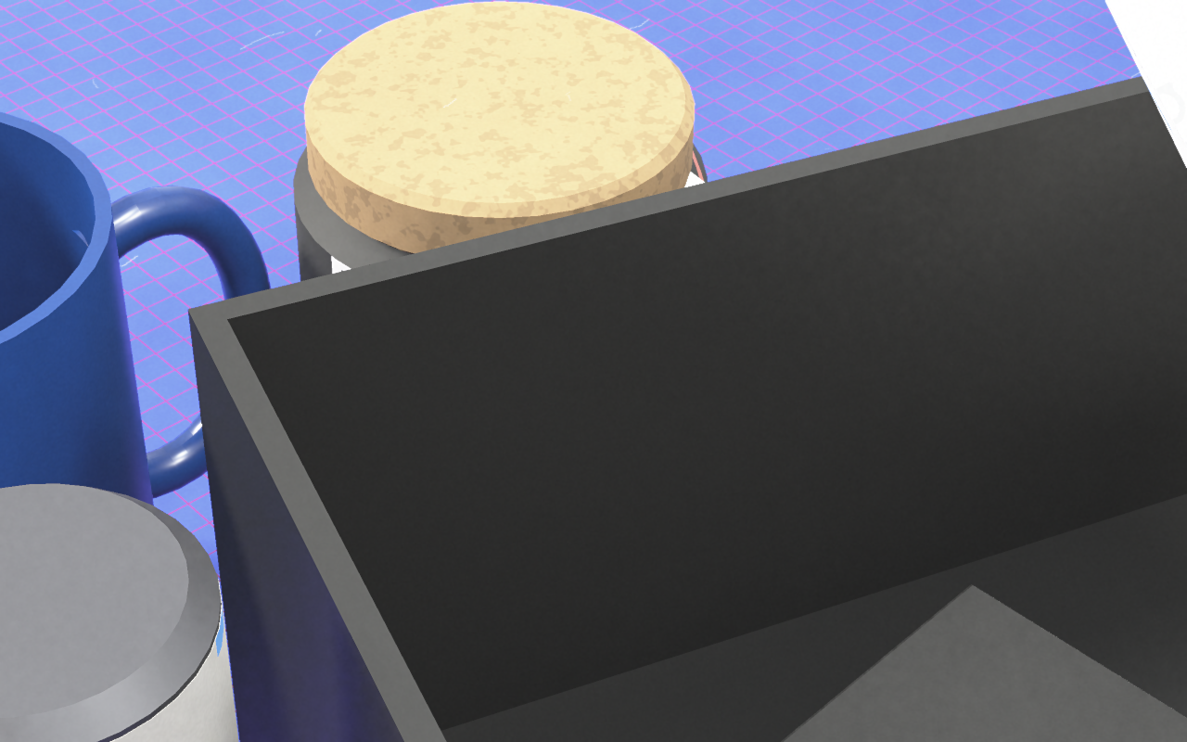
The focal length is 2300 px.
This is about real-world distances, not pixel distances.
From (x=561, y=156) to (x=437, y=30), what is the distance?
54 millimetres

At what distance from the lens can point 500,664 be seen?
46.4 centimetres

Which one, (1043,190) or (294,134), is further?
(294,134)

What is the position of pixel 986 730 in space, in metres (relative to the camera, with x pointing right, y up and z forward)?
(0.075, -0.069, 0.439)

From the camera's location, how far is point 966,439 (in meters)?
0.48

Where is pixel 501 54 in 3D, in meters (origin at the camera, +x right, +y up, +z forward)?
(-0.019, 0.065, 0.475)

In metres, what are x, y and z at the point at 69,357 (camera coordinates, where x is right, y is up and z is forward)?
(-0.093, 0.002, 0.409)

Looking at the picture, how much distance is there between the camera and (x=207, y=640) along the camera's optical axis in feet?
1.02

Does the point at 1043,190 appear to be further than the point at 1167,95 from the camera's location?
Yes

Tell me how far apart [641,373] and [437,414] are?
41 mm

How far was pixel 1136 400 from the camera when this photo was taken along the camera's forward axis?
499mm

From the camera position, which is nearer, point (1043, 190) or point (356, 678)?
point (356, 678)

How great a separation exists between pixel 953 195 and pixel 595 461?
0.09 meters

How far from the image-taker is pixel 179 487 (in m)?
0.49

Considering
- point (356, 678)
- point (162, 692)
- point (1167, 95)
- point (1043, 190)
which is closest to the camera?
point (1167, 95)

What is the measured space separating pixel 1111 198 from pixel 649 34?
0.25 meters

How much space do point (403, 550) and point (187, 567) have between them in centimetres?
11.7

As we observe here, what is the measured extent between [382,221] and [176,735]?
0.15 meters

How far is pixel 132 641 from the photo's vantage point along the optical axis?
0.31 meters

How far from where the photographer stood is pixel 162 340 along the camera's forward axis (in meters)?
0.57

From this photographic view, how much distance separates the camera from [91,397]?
1.375ft

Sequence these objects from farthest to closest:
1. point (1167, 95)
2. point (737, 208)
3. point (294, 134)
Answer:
point (294, 134) > point (737, 208) > point (1167, 95)

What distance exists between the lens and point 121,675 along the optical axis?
0.990 ft
